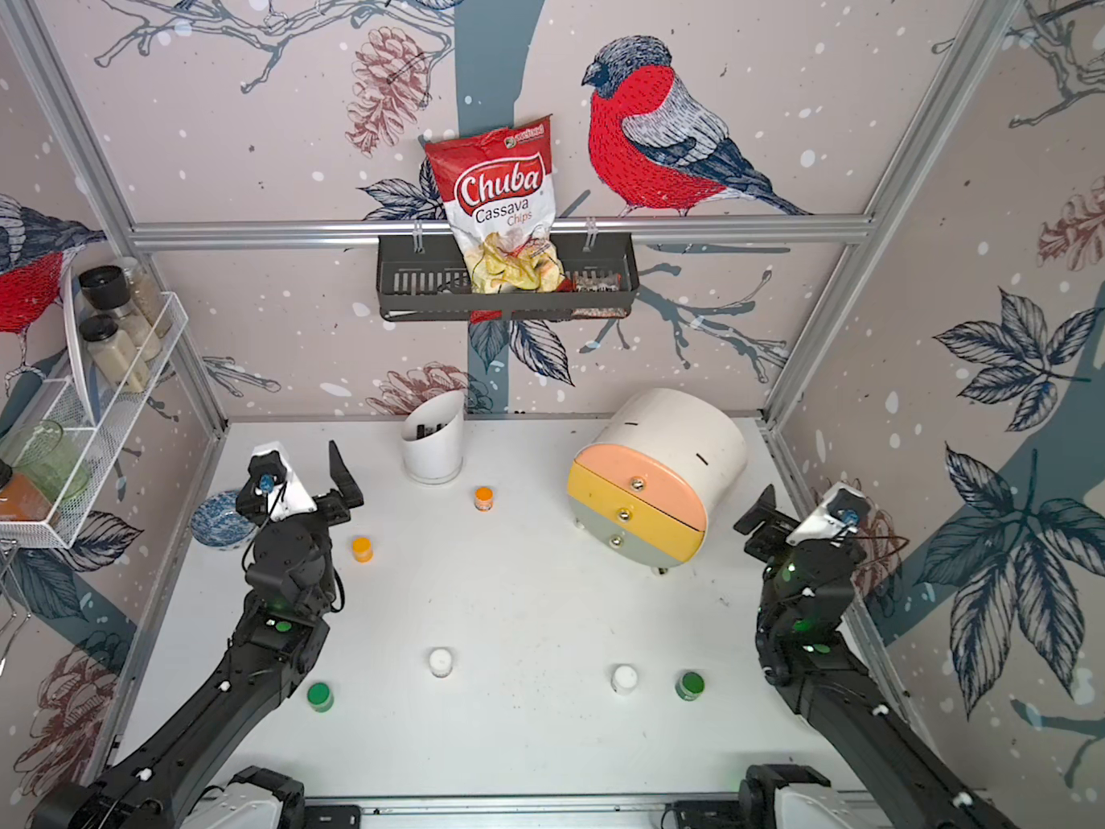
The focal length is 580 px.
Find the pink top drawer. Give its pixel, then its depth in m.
(648, 476), 0.852 m
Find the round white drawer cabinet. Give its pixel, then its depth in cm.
(646, 488), 85.0 cm
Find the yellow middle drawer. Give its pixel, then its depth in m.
(682, 538), 0.856 m
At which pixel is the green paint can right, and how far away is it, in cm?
(691, 686), 83.9 cm
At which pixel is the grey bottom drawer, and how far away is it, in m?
(616, 536), 0.964 m
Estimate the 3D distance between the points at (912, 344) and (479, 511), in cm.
72.4
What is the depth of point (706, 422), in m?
0.898
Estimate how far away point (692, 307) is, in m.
1.110
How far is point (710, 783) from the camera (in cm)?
78.9
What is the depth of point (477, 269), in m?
0.884
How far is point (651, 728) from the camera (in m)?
0.835
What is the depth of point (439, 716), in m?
0.849
